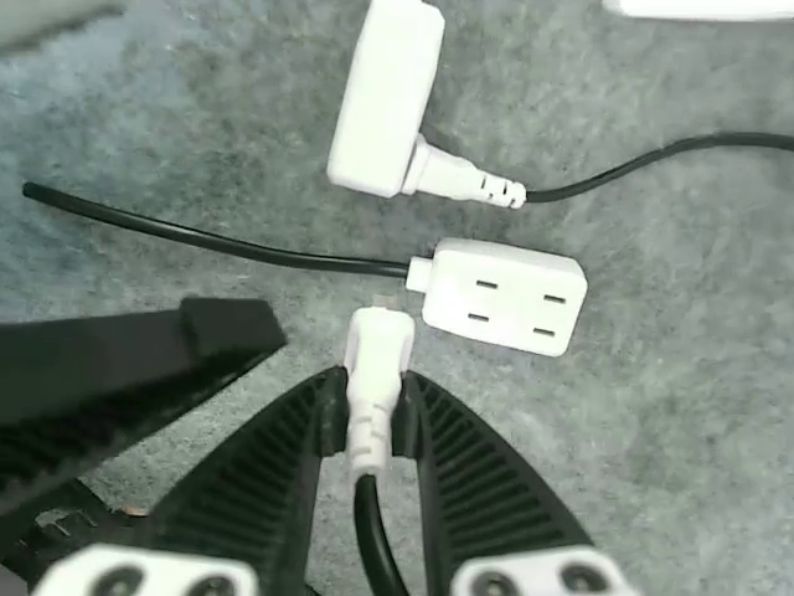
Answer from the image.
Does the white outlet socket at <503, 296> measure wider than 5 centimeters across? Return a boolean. false
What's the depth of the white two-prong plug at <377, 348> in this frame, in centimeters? 12.1
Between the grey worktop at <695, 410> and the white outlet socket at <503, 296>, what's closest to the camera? white outlet socket
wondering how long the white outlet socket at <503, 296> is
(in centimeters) 5.8
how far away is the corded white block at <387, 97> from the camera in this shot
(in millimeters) 145
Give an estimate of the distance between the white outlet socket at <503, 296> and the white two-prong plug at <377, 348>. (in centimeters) 7.1
